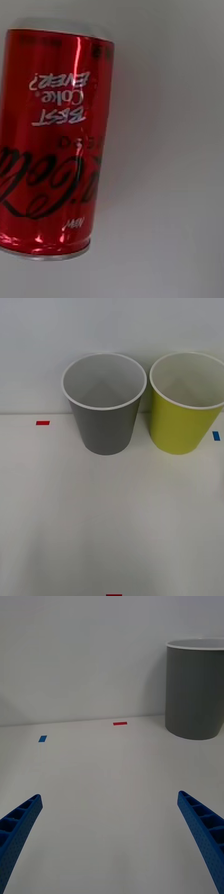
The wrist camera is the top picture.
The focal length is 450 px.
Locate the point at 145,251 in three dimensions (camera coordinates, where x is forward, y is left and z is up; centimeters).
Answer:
(24.6, -1.7, -5.3)

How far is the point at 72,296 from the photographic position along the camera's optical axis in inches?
9.99

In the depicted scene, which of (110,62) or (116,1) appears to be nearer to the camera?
(110,62)

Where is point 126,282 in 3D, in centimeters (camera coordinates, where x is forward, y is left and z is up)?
(25.0, -0.7, -7.0)

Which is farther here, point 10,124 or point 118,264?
point 118,264

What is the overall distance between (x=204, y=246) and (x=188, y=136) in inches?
2.25

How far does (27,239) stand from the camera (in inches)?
7.78

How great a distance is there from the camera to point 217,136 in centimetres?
23.4

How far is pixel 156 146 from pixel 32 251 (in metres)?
0.084

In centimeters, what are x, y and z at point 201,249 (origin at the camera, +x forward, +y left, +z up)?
(24.3, -4.5, -5.0)

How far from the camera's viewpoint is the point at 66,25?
0.767 ft

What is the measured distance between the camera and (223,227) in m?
0.240

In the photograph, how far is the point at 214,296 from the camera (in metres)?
0.246

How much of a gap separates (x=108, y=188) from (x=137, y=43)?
3.11 inches

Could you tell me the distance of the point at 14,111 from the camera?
192 mm

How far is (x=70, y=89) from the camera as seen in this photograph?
0.189m

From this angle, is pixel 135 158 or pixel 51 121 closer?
pixel 51 121

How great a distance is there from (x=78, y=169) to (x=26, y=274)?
8.8cm

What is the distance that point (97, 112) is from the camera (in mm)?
200

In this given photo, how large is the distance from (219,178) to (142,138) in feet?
0.144

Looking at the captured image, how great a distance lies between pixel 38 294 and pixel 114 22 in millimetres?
154
